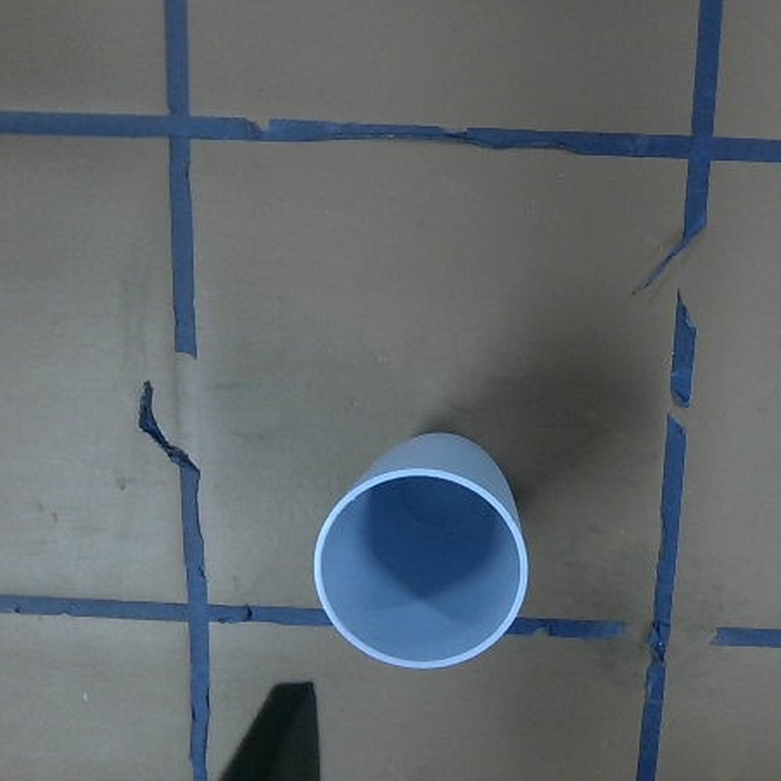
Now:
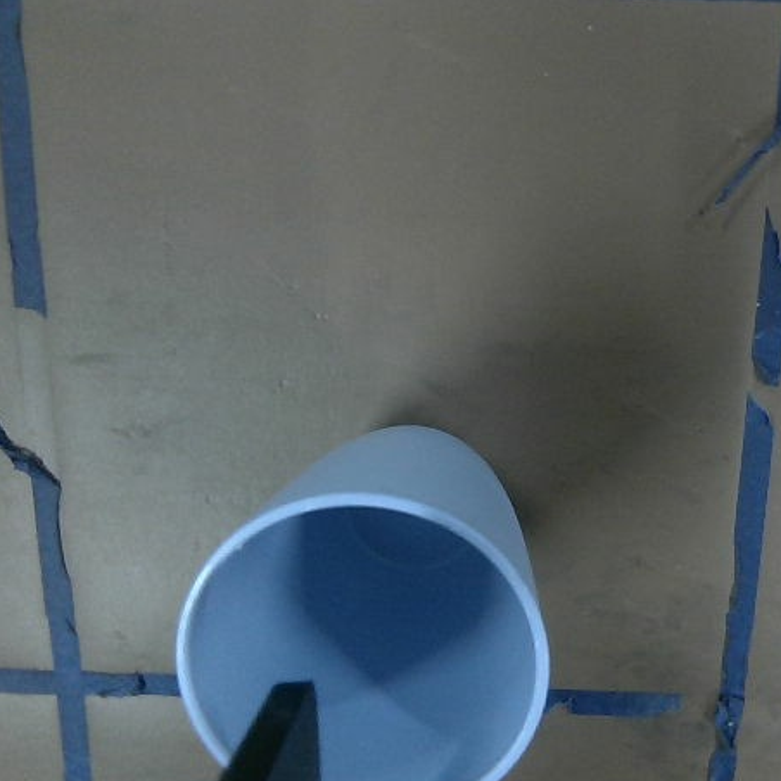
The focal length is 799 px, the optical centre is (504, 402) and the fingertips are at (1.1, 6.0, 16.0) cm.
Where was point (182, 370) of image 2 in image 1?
[286, 395]
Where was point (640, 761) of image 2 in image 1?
[598, 670]
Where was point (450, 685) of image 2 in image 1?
[466, 595]
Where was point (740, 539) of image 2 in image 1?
[665, 512]
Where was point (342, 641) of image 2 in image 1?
[398, 573]
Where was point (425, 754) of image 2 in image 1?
[451, 633]
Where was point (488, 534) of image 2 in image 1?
[497, 497]
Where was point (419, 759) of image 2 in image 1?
[447, 636]
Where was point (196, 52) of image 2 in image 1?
[303, 188]
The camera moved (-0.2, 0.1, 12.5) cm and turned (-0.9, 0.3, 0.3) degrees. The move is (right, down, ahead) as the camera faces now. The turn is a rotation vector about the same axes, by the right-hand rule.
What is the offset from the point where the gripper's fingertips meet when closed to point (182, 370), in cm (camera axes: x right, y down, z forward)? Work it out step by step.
Match in image 1: (286, 395)
Lens distortion: small
Corrected for the turn = (286, 395) rotated by (0.9, -0.3, -0.3) degrees = (281, 384)
Shift in x = 281 - 182 = 99 px
Pixels from centre = 281 - 504 = -223 px
Depth = (focal length * move right - pixels from centre * move ahead) / shift = (799 * (-0.2) - (-223) * 12.5) / 99 = (-159.8 - (-2787.5)) / 99 = 2627.7 / 99 = 26.5 cm
Right of the camera = (x - centre x) * depth / focal length = (182 - 504) * 26.5 / 799 = -10.7 cm
Down from the camera = (y - centre y) * depth / focal length = (370 - 402) * 26.5 / 799 = -1.1 cm
From the fingertips = (right, down, depth) - fingertips = (-10.7, -1.1, 26.5) - (1.1, 6.0, 16.0) = (-11.8, -7.1, 10.5) cm
If I closed now, would that point be between the fingertips? no
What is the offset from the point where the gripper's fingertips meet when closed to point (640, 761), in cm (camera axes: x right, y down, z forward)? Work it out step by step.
Match in image 1: (598, 670)
Lens distortion: small
Corrected for the turn = (598, 670) rotated by (0.9, -0.3, -0.3) degrees = (595, 655)
Shift in y = 655 - 761 = -106 px
Pixels from centre = 655 - 402 = 253 px
Depth = (focal length * move down - pixels from centre * move ahead) / shift = (799 * 0.1 - 253 * 12.5) / (-106) = (79.9 - 3162.5) / (-106) = -3082.6 / (-106) = 29.1 cm
Right of the camera = (x - centre x) * depth / focal length = (640 - 504) * 29.1 / 799 = 5.0 cm
Down from the camera = (y - centre y) * depth / focal length = (761 - 402) * 29.1 / 799 = 13.1 cm
From the fingertips = (right, down, depth) - fingertips = (5.0, 13.1, 29.1) - (1.1, 6.0, 16.0) = (3.9, 7.1, 13.1) cm
If I closed now, would that point be between the fingertips? no
